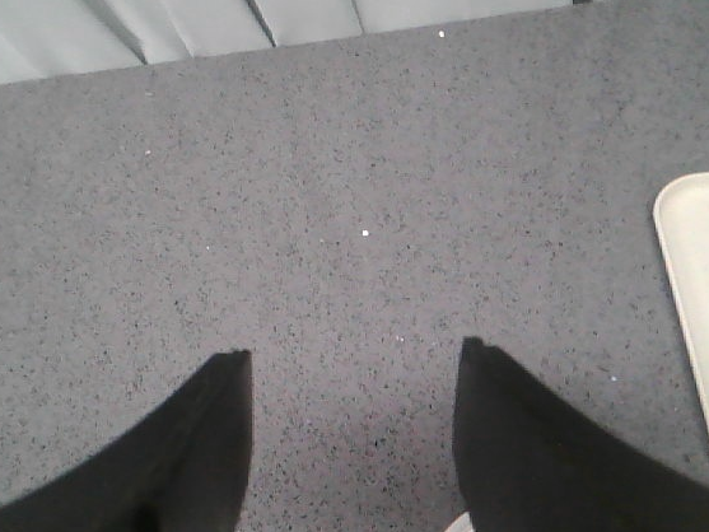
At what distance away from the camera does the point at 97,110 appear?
2.025 ft

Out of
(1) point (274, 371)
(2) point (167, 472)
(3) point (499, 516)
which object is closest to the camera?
(2) point (167, 472)

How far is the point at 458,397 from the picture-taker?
0.121 metres

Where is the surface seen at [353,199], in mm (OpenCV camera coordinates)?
(-1, -54, 505)

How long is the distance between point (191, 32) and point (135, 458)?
0.589 metres

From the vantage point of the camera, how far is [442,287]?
17.84 inches

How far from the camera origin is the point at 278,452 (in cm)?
42.1

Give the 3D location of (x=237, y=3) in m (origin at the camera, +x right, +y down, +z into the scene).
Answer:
(-0.107, -0.240, 0.564)

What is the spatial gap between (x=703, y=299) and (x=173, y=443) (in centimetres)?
41.0

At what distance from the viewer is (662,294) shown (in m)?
0.418

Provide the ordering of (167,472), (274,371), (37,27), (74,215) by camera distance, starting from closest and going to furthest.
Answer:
(167,472) → (274,371) → (74,215) → (37,27)

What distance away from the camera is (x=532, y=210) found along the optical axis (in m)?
0.467

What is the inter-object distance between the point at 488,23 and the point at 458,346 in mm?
313

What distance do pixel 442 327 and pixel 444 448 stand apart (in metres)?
0.082

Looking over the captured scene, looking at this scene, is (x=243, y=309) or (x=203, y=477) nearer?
(x=203, y=477)

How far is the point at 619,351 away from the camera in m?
0.407

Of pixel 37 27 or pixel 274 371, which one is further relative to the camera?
pixel 37 27

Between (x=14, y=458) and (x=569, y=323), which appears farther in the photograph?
(x=14, y=458)

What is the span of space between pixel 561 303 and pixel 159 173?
0.360m

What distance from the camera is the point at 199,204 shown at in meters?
0.535

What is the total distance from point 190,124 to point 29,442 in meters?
0.299

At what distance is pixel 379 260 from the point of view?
1.555 ft

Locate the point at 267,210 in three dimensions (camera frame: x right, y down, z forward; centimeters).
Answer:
(-7.2, -4.6, 51.7)
